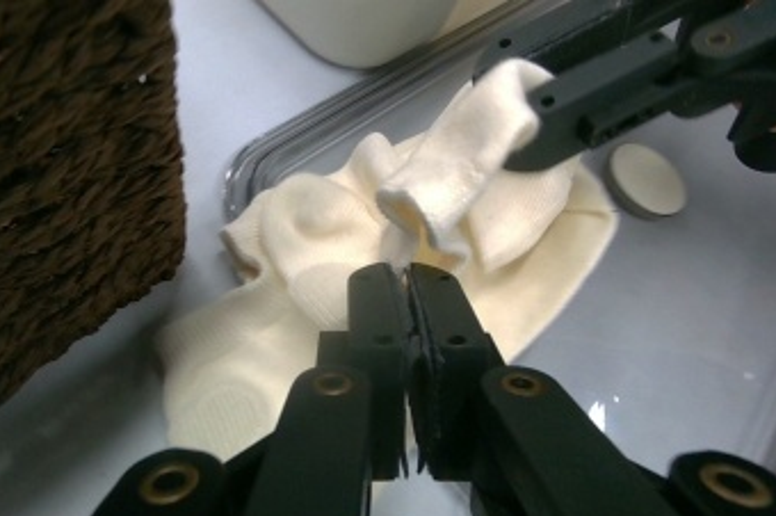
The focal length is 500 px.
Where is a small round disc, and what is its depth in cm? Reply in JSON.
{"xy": [644, 183], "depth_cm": 20.3}
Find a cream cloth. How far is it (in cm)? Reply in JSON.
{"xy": [423, 202], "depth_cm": 9.8}
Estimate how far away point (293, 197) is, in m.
0.126
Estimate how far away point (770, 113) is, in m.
0.117
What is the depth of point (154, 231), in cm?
11.6
